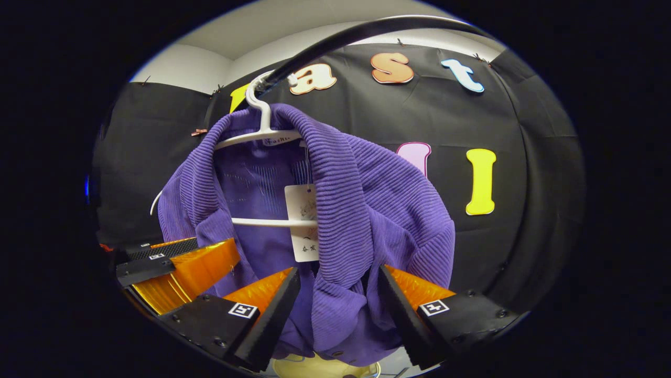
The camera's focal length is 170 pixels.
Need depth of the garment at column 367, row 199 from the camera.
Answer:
14.2 centimetres
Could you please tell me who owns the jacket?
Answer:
I'm sorry, but I can't tell who owns the jacket from this photo.
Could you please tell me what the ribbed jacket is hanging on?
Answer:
A white hanger
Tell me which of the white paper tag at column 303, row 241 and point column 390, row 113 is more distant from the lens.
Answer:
point column 390, row 113
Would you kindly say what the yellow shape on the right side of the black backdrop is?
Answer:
It is a yellow decorative letter that looks like a capital I.
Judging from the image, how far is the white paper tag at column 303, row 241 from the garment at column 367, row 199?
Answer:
7.5 centimetres
